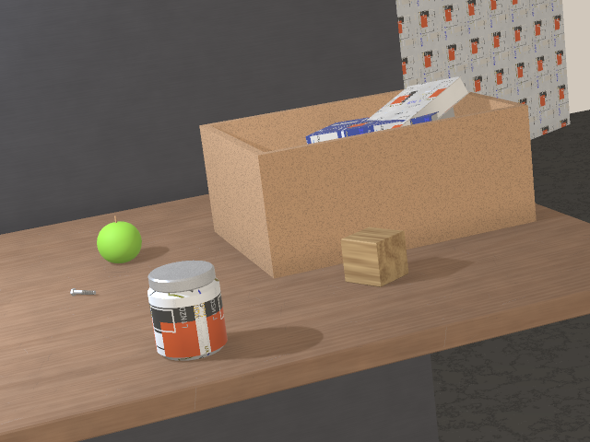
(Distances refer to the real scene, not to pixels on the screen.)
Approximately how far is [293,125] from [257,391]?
2.208 feet

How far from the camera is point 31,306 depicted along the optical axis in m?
1.647

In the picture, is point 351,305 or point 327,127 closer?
point 351,305

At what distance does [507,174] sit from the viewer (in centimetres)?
172.1

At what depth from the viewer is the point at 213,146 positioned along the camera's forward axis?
1812 millimetres

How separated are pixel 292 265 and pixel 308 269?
0.024 m

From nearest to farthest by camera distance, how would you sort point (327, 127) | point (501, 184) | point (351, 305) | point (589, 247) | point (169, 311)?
point (169, 311) → point (351, 305) → point (589, 247) → point (501, 184) → point (327, 127)

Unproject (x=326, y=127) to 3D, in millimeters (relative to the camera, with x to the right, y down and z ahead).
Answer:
(48, -143, 1858)

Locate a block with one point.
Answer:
(374, 256)

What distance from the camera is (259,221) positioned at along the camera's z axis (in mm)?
1649

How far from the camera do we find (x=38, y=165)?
206.2 cm

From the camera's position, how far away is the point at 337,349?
1353 millimetres

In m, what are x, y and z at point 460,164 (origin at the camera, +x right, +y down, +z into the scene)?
(0.230, -0.079, 1.693)

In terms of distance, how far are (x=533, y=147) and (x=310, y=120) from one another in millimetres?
4504

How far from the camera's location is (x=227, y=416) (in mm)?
2273

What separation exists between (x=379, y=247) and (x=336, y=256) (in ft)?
0.444

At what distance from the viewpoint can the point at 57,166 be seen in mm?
2073

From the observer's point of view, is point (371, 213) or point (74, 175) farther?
point (74, 175)
